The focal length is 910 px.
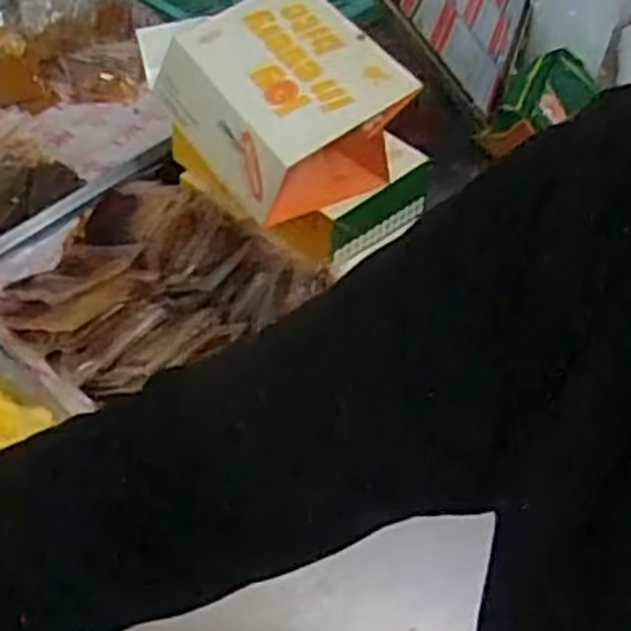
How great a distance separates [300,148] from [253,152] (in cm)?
4.0

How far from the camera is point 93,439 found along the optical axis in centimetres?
36.9

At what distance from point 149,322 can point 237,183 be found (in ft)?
0.436

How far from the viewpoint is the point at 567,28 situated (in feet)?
3.095

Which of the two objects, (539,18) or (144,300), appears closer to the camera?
(144,300)

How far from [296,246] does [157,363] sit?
0.492 feet

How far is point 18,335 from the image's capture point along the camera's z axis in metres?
0.624

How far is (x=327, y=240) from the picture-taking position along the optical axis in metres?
0.681

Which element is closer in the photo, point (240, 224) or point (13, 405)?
point (13, 405)

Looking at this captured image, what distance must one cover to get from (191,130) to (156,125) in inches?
7.03

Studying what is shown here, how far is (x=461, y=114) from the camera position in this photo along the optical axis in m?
0.862

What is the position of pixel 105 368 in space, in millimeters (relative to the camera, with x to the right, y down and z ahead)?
(-138, 34, 600)

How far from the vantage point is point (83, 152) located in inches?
32.84

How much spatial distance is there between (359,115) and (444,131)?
27.3 cm

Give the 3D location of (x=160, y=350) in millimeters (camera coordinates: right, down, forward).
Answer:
(-102, 23, 599)

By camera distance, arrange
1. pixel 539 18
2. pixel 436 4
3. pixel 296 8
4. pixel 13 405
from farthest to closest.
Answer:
pixel 539 18
pixel 436 4
pixel 296 8
pixel 13 405

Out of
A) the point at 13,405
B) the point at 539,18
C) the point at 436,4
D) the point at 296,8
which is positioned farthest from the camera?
the point at 539,18

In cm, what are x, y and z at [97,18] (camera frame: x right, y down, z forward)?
(-21.9, -29.8, 90.1)

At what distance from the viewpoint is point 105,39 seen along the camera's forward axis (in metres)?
0.893

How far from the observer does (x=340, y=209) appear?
0.664m

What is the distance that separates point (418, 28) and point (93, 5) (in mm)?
341

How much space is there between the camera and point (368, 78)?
2.070 feet
